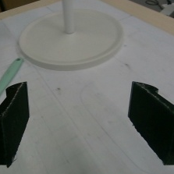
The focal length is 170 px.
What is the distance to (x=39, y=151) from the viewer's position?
0.185m

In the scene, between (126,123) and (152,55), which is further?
(152,55)

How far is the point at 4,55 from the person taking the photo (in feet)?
1.026

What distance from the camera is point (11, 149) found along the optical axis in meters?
0.071

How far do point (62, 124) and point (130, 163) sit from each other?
0.085m

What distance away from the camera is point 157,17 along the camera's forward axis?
0.386 meters

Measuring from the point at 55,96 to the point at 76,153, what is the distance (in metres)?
0.088

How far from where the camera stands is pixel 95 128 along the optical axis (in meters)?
0.205

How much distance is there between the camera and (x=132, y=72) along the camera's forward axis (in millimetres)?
271

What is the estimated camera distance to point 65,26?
1.080ft

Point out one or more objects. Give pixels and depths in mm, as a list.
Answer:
- disc (99,52): 290 mm

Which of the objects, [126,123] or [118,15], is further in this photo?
[118,15]

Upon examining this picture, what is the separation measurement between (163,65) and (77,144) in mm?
180

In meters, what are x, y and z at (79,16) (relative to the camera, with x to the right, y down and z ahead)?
(-0.017, -0.162, 0.388)

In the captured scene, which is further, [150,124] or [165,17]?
[165,17]

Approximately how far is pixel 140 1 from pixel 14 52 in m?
1.993

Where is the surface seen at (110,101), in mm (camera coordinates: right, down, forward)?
(30, 20, 232)

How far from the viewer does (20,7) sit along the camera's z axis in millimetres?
507
